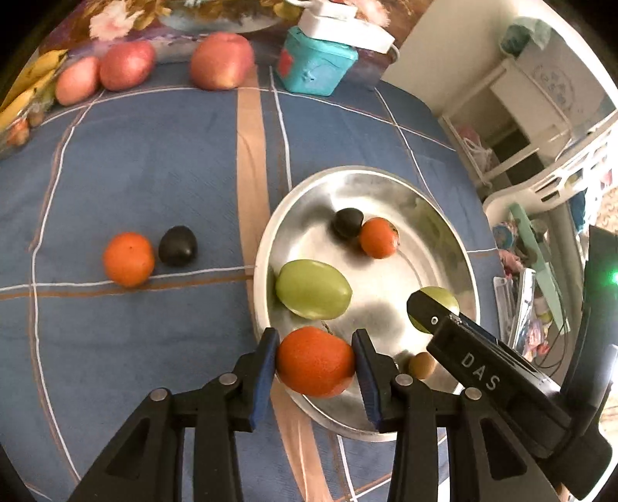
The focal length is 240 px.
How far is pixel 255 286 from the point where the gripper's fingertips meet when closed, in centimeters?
4.2

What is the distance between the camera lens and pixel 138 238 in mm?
120

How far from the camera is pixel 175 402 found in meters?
0.06

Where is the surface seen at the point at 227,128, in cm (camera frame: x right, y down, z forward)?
(-7.9, -13.4, 18.2)

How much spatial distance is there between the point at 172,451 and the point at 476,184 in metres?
0.60

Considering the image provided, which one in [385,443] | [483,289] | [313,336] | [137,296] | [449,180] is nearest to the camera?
[313,336]

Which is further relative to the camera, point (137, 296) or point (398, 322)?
point (398, 322)

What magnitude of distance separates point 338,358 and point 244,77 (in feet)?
0.95

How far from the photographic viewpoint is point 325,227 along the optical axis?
19.7 cm

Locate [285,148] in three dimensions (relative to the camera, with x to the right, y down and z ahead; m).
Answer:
(-0.025, -0.114, 0.198)

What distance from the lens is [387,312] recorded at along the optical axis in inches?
8.00

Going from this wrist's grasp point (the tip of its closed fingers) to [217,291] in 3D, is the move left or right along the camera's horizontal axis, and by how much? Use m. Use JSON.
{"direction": "left", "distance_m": 0.064}

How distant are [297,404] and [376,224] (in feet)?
0.48

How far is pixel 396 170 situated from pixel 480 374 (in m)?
0.26

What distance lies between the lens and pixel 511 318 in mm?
281

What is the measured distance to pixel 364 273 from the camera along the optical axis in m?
0.20

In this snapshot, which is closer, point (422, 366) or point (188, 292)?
point (188, 292)

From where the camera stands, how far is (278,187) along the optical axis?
18.8cm

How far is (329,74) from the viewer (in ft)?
0.73

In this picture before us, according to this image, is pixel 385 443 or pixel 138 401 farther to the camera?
pixel 385 443

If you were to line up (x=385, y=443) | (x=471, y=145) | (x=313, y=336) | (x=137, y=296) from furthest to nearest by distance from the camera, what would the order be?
(x=471, y=145)
(x=385, y=443)
(x=137, y=296)
(x=313, y=336)

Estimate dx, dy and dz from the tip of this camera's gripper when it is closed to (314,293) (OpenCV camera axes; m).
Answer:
(0.001, -0.021, 0.017)

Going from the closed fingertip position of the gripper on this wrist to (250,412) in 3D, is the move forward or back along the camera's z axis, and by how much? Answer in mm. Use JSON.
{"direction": "back", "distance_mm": 68}

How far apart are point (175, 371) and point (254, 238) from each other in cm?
11.1

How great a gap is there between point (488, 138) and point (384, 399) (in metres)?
0.89

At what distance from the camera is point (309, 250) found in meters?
0.19

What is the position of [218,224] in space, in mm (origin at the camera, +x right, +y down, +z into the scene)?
(-70, -34, 163)
